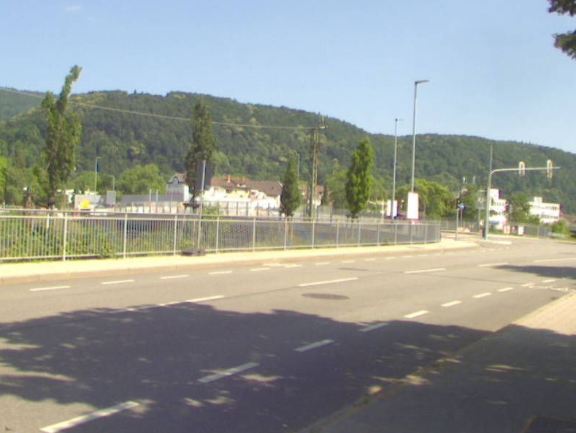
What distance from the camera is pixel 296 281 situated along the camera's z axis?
16.1m

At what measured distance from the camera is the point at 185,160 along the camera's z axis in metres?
26.3

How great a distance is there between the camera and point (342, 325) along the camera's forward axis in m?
10.4

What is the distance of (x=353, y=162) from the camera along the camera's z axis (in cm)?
3851

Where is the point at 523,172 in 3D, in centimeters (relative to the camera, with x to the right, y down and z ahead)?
(1840, -334, 5969)

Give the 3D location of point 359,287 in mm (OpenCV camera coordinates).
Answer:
(1490, 1478, 15761)

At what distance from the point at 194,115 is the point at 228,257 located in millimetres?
6341

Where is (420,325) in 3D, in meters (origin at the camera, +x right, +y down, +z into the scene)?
(1.93, 1.56, 11.05)

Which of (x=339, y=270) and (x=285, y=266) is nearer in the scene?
(x=339, y=270)

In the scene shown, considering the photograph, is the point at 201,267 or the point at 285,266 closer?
the point at 201,267

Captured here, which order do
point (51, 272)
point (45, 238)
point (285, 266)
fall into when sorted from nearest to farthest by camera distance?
point (51, 272) → point (45, 238) → point (285, 266)

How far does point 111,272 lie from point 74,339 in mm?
9214

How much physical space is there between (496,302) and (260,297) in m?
4.95

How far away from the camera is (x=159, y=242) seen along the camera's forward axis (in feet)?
82.8

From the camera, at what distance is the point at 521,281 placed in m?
20.1

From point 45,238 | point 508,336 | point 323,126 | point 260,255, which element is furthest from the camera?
point 323,126

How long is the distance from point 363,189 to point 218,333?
98.0 feet

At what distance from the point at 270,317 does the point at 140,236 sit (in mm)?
11871

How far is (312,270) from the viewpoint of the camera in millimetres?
19882

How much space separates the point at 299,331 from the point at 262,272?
926 centimetres

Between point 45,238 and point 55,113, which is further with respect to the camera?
point 55,113

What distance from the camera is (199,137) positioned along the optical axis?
26.2 meters

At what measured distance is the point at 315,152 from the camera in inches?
2155
